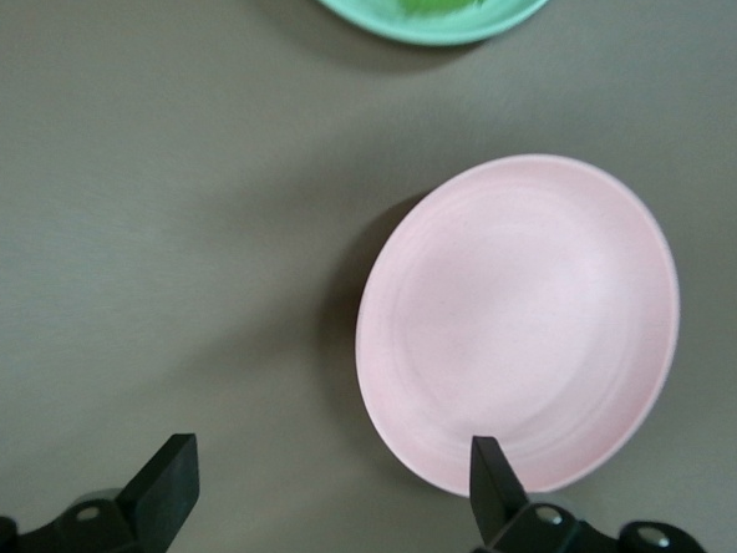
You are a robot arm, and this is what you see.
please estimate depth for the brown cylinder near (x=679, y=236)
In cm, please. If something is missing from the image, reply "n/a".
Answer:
n/a
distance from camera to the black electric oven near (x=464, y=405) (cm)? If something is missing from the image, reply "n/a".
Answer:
n/a
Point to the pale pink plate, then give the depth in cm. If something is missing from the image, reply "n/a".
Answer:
(x=522, y=321), 29.9 cm
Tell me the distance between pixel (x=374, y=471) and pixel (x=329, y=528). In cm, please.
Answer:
~4.3 cm.
